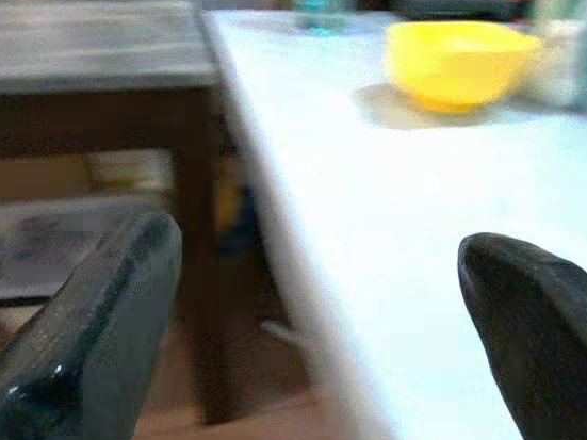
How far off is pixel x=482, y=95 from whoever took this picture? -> 35.4 cm
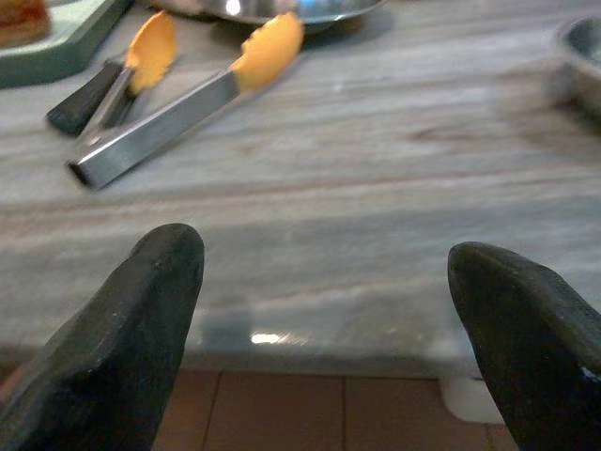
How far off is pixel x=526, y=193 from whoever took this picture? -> 15.6 cm
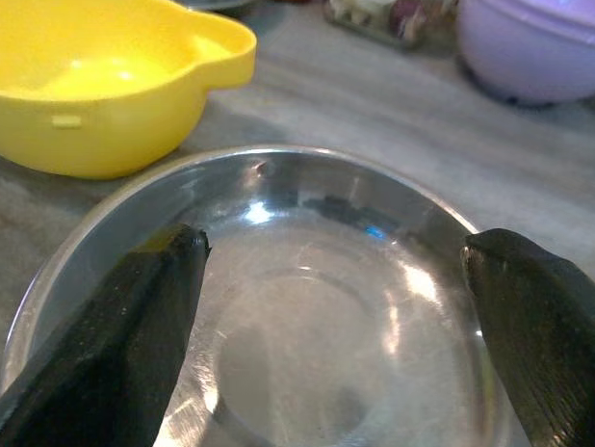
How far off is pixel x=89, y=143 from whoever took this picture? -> 15.5 cm
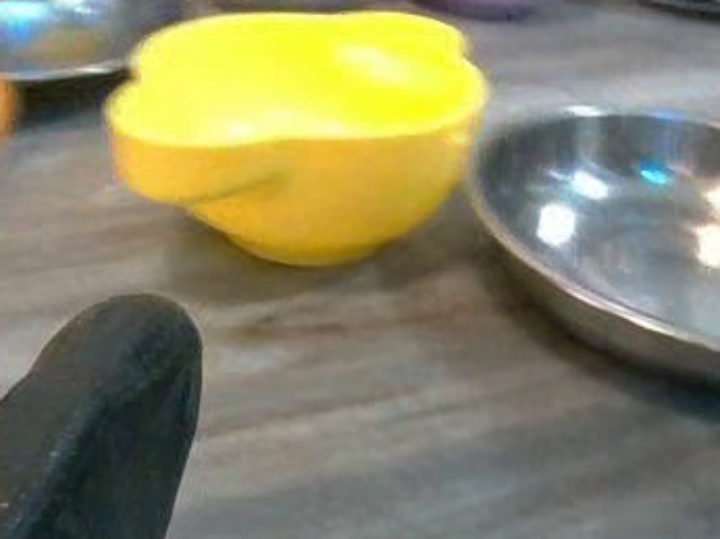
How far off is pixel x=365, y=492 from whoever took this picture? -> 18.6 cm
